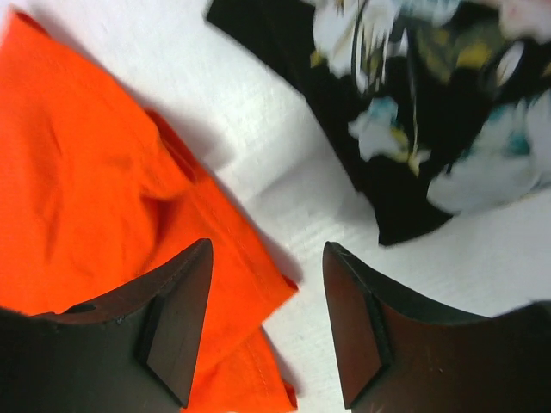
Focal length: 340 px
The z-distance from the camera to the surface at (275, 170) is 16.2 cm.
The z-distance from the camera to the surface at (232, 41) is 14.3 cm.
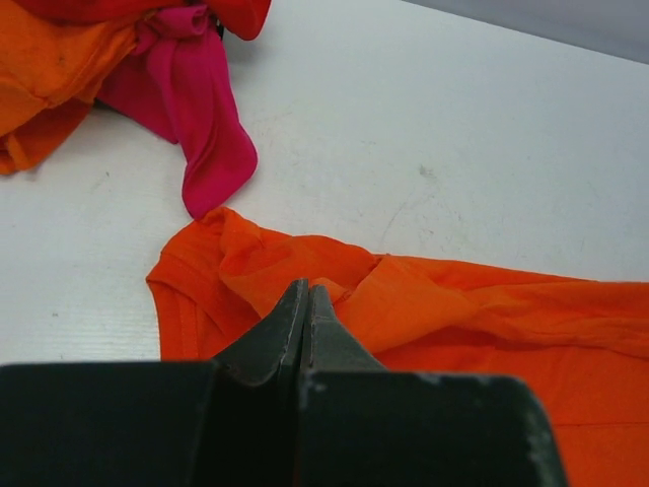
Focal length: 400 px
The z-distance from the camera to the surface at (170, 153) is 33.5 cm.
The z-distance from the camera to the surface at (584, 417) is 32.9 cm.
